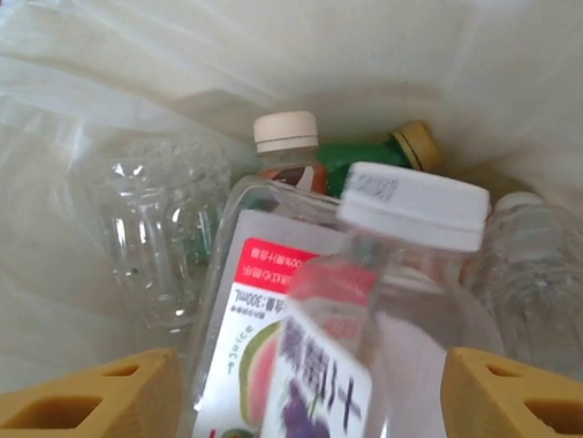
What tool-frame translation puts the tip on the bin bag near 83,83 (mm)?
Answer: 91 mm left, 36 mm up, 110 mm forward
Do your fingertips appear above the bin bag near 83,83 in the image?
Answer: no
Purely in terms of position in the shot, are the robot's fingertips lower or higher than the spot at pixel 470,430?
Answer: higher
